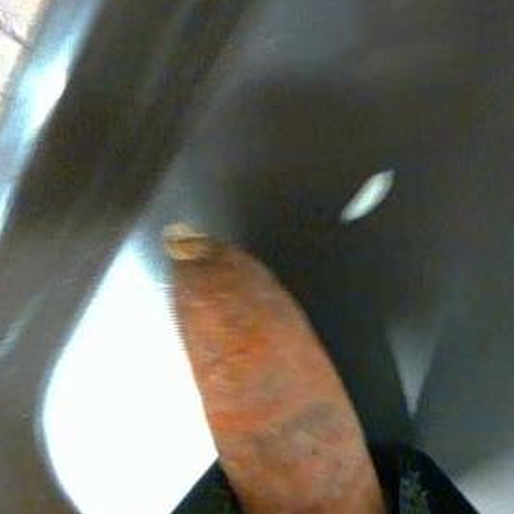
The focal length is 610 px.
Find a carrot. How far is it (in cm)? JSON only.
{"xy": [281, 416], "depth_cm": 7.5}
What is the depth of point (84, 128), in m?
0.071
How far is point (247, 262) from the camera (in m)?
0.076
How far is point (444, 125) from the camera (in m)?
0.070
